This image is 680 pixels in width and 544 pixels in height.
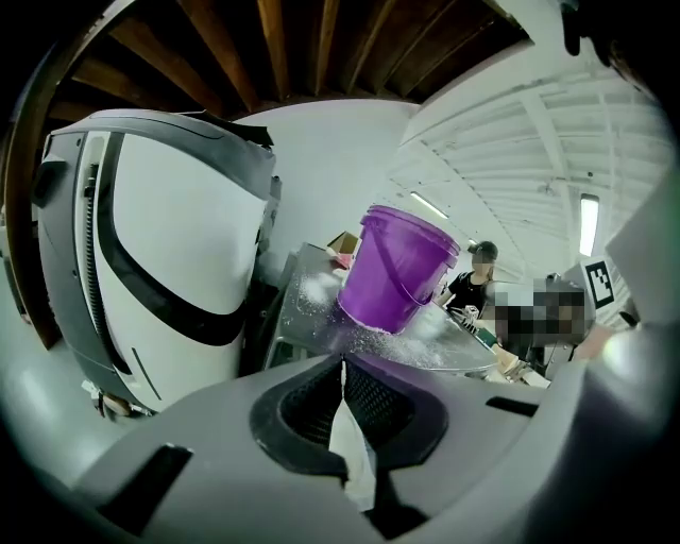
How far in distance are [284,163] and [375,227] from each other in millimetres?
1402

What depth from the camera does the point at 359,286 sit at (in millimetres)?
231

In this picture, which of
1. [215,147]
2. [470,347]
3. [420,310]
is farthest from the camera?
[420,310]

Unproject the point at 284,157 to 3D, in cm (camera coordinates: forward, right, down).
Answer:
(114.3, -47.0, -99.1)

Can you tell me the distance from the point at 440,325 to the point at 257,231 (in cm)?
56.6

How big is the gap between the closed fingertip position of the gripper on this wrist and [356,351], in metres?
0.070

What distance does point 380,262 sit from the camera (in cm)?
20.5

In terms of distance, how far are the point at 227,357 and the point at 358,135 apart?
176.8 cm

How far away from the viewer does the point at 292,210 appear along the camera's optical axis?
53.09 inches

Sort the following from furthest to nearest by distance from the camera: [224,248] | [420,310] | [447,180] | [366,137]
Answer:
[447,180], [366,137], [420,310], [224,248]

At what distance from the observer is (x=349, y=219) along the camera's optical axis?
4.966 feet

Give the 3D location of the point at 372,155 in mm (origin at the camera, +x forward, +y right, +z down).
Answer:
(1293, 307, -1121)

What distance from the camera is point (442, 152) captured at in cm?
180.3

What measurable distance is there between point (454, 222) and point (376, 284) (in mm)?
5001

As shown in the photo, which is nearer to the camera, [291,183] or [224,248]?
[224,248]

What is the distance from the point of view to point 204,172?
18.2 cm

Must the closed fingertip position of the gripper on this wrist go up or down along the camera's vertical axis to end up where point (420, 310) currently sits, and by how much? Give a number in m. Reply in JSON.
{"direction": "down", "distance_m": 0.055}

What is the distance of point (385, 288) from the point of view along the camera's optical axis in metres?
0.210

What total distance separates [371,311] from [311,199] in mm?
1370

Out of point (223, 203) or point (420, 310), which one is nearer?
point (223, 203)

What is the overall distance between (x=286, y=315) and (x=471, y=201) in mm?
3901

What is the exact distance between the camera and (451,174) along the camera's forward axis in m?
2.183

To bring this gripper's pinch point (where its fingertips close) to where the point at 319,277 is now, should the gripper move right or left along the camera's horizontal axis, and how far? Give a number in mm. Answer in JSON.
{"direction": "left", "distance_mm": 51}

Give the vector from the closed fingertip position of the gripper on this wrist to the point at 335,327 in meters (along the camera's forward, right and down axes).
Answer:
(0.088, -0.014, 0.014)

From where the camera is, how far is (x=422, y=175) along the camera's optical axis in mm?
2716

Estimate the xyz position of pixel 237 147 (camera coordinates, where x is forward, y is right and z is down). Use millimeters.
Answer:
(223, -192, -240)

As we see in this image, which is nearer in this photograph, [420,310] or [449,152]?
[420,310]
